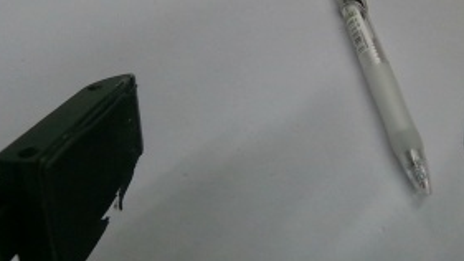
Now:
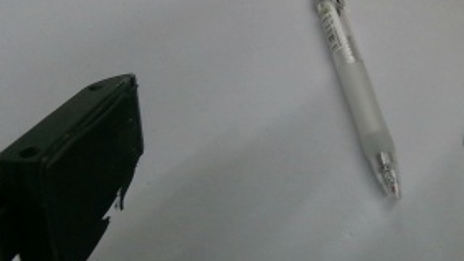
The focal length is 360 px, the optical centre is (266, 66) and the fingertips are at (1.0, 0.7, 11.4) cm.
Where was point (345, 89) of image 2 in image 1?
[371, 89]
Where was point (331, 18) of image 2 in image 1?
[356, 22]
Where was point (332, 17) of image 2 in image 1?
[358, 20]
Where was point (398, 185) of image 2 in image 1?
[428, 181]
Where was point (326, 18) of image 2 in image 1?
[351, 22]
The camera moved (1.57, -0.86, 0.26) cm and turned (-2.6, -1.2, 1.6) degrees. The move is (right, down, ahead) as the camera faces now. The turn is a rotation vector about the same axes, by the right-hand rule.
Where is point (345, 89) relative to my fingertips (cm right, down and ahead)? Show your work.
In image 1: (371, 89)
Lens distortion: small
With the camera's turn undone = (371, 89) rotated by (2.6, 1.2, -1.6) degrees = (379, 70)
Shift in x = 379 - 345 = 34 px
Pixels from centre = 379 - 266 = 113 px
Depth = (focal length * move right - pixels from centre * move ahead) / shift = (360 * 1.57 - 113 * 0.26) / 34 = (565.2 - 29.38) / 34 = 535.82 / 34 = 15.8 cm
Right of the camera = (x - centre x) * depth / focal length = (345 - 266) * 15.8 / 360 = 3.5 cm
Down from the camera = (y - centre y) * depth / focal length = (89 - 66) * 15.8 / 360 = 1.0 cm
From the fingertips = (right, down, depth) - fingertips = (3.5, 1.0, 15.8) - (1.0, 0.7, 11.4) = (2.5, 0.3, 4.4) cm
Between the fingers? no
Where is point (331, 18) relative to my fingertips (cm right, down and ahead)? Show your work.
In image 1: (356, 22)
Lens distortion: small
With the camera's turn undone = (356, 22) rotated by (2.6, 1.2, -1.6) degrees = (363, 2)
Shift in x = 363 - 331 = 32 px
Pixels from centre = 363 - 266 = 97 px
Depth = (focal length * move right - pixels from centre * move ahead) / shift = (360 * 1.57 - 97 * 0.26) / 32 = (565.2 - 25.22) / 32 = 539.98 / 32 = 16.9 cm
Right of the camera = (x - centre x) * depth / focal length = (331 - 266) * 16.9 / 360 = 3.1 cm
Down from the camera = (y - centre y) * depth / focal length = (18 - 66) * 16.9 / 360 = -2.3 cm
From the fingertips = (right, down, depth) - fingertips = (3.1, -2.3, 16.9) - (1.0, 0.7, 11.4) = (2.1, -3.0, 5.5) cm
Between the fingers? no
